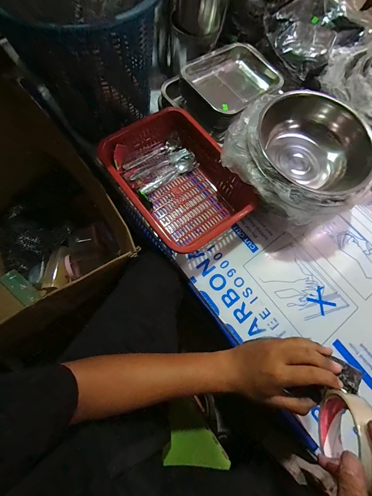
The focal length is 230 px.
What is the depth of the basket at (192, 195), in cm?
57.9
